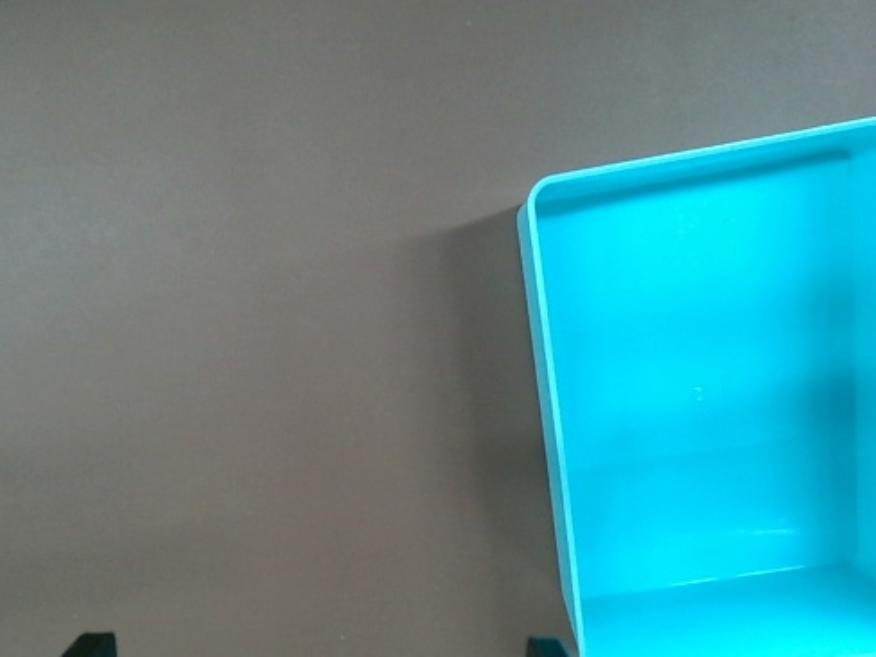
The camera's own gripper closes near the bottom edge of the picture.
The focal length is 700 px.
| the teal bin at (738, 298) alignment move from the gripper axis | 26.7 cm right, 9.4 cm up |
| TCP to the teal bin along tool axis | 32.5 cm |
